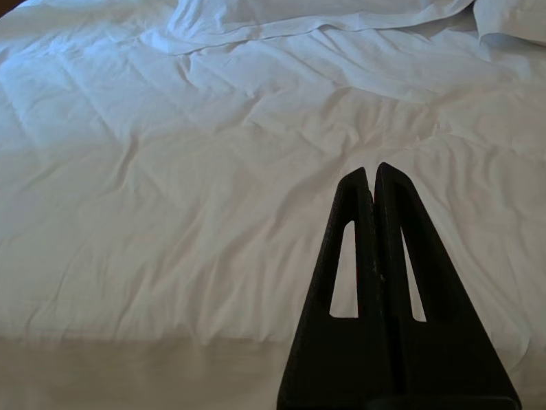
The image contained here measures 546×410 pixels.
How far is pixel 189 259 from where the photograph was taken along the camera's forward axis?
0.511 m

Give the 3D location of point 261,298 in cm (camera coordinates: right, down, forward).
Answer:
(-1.0, 9.8, 47.2)

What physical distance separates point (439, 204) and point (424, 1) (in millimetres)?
537

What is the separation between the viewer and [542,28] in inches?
27.99

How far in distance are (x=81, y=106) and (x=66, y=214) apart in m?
0.259

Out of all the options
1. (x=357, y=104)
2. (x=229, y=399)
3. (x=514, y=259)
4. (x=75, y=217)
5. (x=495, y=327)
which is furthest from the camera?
(x=357, y=104)

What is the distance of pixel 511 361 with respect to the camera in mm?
410

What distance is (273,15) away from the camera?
89.9 centimetres

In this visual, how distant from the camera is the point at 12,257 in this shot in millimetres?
553

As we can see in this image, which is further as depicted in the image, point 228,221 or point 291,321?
point 228,221

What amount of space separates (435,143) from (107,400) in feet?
1.789

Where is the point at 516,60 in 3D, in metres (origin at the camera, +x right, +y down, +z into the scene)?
(0.444, -0.263, 0.743)

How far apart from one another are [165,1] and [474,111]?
783mm

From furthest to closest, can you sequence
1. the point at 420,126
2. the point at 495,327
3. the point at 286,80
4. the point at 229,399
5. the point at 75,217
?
the point at 286,80
the point at 420,126
the point at 75,217
the point at 229,399
the point at 495,327

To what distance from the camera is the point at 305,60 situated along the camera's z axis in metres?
0.819

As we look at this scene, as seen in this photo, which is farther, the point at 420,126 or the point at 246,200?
the point at 420,126

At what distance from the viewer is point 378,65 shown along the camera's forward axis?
2.564 feet

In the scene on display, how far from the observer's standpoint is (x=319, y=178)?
57.5 cm

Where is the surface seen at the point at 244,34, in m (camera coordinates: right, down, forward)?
(-0.053, -0.347, 0.903)

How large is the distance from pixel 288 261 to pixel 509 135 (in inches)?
15.04

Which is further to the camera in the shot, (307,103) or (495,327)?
(307,103)

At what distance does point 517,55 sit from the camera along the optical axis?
2.470 ft

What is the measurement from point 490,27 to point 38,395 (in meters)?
0.890
